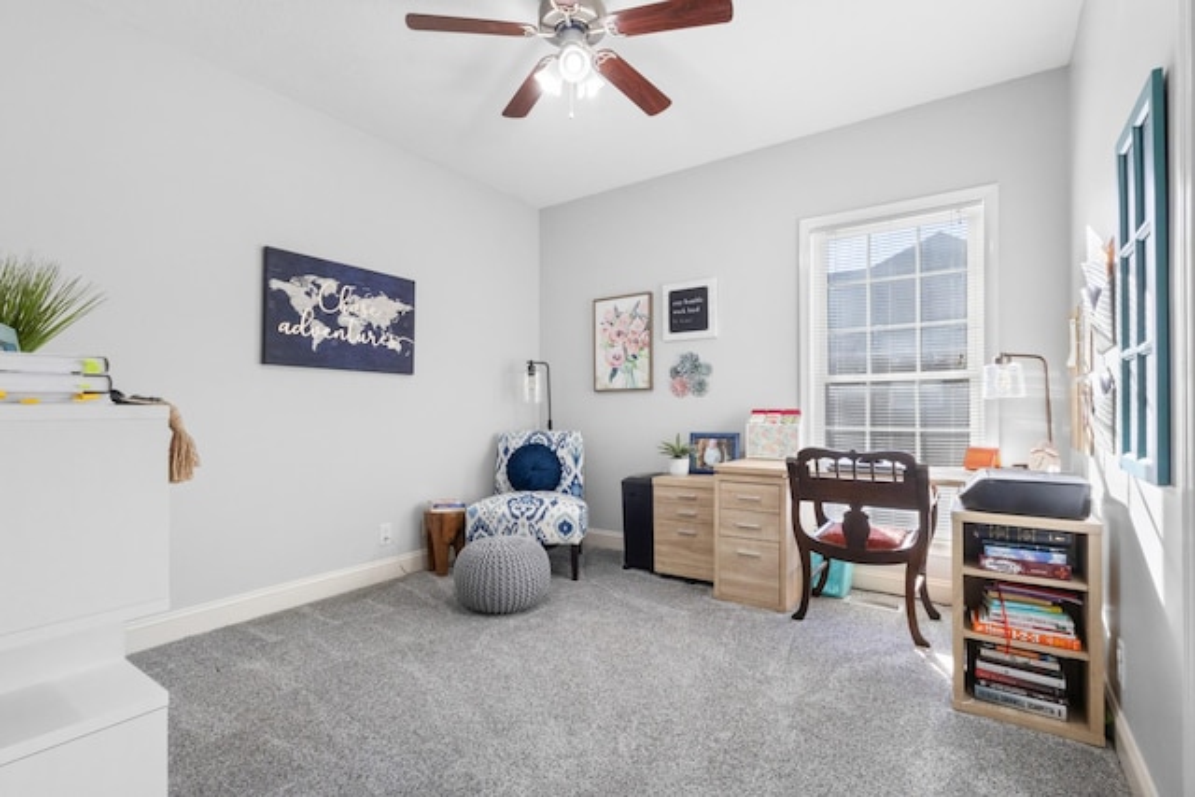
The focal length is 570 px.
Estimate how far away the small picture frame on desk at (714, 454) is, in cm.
375.4
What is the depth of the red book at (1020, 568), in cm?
197.1
